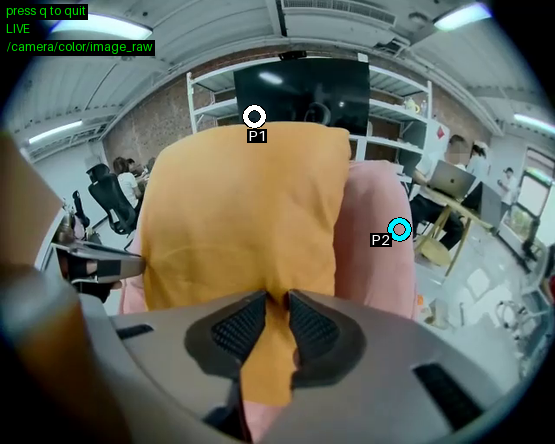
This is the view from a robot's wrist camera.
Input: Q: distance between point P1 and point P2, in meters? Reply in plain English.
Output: The distance is about 1.414 meters.
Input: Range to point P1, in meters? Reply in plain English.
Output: It's 1.018 meters away.
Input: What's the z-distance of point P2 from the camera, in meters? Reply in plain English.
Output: Estimated at 0.153 meters.
